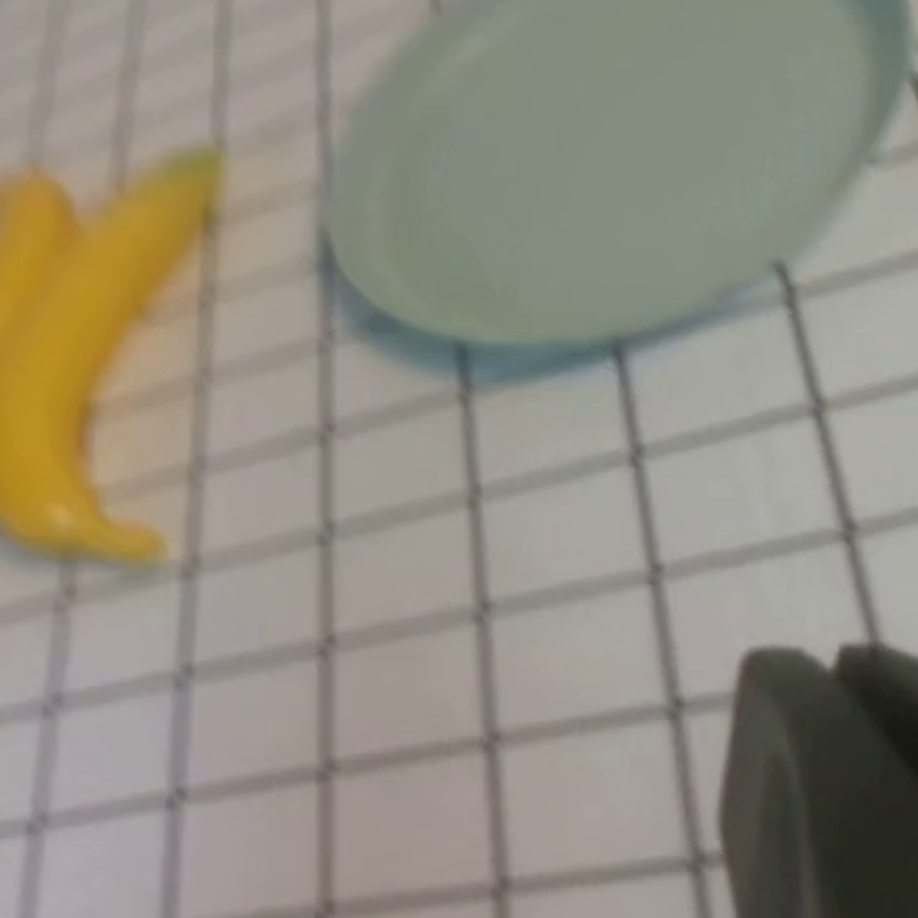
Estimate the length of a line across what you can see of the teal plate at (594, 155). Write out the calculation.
True span ~ 17.8 cm
Opposite edges: (336, 161), (864, 161)
Apparent span = 864 - 336 = 528 px
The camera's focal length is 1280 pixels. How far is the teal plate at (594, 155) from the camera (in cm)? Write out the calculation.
Distance = focal length * true span / apparent span = 1280 * 17.8 / 528 = 43.2 cm
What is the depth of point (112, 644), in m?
0.424
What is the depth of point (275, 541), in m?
0.413
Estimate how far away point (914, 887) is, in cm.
7.1
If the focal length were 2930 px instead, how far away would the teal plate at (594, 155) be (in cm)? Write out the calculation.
Distance = focal length * true span / apparent span = 2930 * 17.8 / 528 = 98.8 cm
